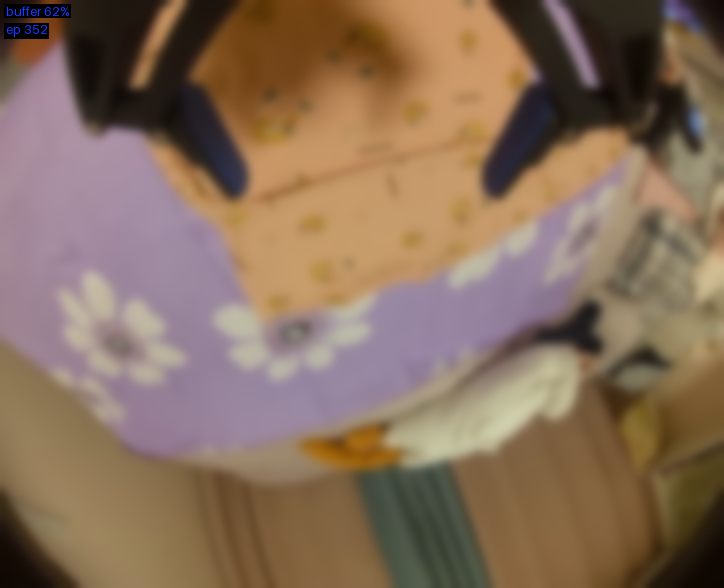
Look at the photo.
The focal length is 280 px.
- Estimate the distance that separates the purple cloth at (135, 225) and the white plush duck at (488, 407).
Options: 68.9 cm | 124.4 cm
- 68.9 cm
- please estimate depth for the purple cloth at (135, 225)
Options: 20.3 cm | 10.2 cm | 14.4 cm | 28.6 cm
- 20.3 cm
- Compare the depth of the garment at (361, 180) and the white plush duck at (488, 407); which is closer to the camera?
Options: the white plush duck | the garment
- the garment
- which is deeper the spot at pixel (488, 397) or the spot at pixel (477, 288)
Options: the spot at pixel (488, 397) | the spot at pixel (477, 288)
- the spot at pixel (488, 397)
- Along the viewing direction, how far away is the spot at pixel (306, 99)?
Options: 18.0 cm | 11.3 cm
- 18.0 cm
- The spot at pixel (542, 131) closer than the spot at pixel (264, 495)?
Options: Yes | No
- Yes
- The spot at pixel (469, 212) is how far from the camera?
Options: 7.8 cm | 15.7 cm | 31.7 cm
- 31.7 cm
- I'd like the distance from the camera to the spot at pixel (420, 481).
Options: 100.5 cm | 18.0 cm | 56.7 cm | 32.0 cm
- 100.5 cm
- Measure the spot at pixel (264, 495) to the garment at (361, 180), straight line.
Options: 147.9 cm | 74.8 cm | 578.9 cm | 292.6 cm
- 147.9 cm
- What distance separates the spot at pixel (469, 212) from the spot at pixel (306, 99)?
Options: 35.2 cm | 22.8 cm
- 22.8 cm
